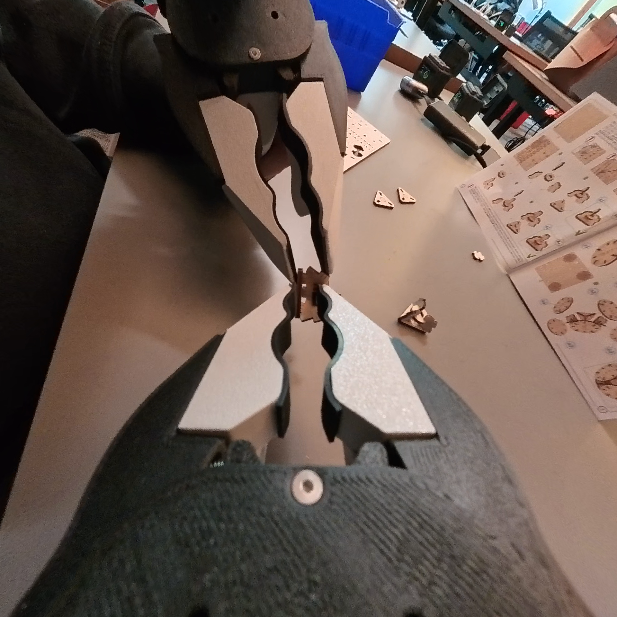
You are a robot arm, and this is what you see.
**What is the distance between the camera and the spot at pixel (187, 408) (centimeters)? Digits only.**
6.9

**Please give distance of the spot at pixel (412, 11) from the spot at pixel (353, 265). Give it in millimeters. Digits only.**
4996

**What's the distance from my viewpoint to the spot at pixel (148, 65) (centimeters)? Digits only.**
18.8

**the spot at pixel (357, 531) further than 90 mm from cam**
No

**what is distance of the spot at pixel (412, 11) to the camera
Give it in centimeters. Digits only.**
329.4

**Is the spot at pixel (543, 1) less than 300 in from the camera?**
Yes

